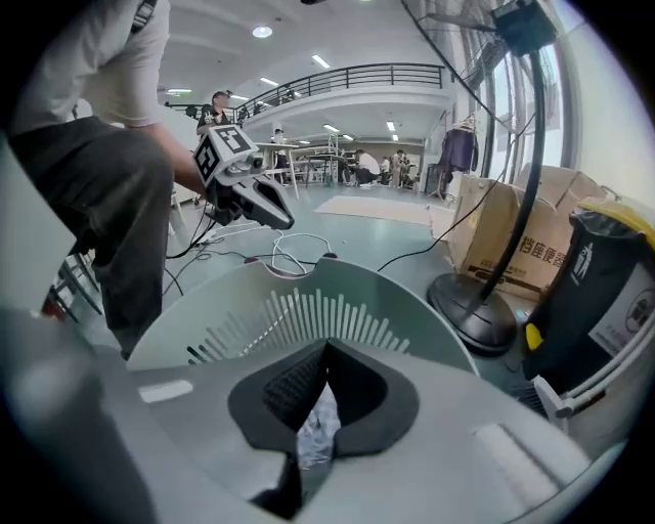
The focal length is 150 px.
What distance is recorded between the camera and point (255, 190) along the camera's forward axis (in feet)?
0.711

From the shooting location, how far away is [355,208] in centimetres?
161.2

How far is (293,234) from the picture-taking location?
103.1 cm

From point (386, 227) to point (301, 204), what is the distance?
1.121m

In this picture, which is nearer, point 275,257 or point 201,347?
point 201,347

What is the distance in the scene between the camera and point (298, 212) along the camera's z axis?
1.498m

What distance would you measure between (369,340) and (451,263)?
0.816 meters

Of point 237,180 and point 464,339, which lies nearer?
point 237,180

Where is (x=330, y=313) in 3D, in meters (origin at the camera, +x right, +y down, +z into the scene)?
(0.005, 0.086, 0.262)

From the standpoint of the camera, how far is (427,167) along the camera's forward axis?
126.39 inches

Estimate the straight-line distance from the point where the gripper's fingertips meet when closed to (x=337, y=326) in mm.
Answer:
173

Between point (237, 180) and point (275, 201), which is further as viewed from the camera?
point (275, 201)

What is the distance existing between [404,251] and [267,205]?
0.829 m

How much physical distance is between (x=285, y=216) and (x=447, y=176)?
348.9 centimetres

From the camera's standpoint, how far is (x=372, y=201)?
194.4 centimetres

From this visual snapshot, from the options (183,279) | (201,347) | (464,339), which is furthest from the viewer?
(183,279)

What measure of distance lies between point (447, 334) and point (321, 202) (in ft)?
6.495

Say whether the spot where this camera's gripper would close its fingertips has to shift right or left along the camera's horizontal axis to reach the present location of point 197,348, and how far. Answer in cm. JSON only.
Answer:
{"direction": "left", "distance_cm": 18.2}

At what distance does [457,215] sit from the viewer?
75.8 cm

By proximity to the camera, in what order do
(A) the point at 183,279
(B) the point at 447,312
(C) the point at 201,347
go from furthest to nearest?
1. (A) the point at 183,279
2. (B) the point at 447,312
3. (C) the point at 201,347

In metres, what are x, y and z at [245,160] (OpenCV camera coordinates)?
(-0.132, -0.168, 0.206)

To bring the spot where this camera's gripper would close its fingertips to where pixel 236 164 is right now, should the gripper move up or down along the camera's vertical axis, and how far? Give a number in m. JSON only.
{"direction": "up", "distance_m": 0.207}

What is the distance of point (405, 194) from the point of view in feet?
8.624

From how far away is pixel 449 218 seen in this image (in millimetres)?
1423

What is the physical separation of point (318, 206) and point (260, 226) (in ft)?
2.524

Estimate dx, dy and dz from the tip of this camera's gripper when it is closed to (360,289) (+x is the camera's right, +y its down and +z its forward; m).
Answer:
(0.056, -0.017, 0.113)

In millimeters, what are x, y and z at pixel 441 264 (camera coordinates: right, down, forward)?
(623, 2, 733)
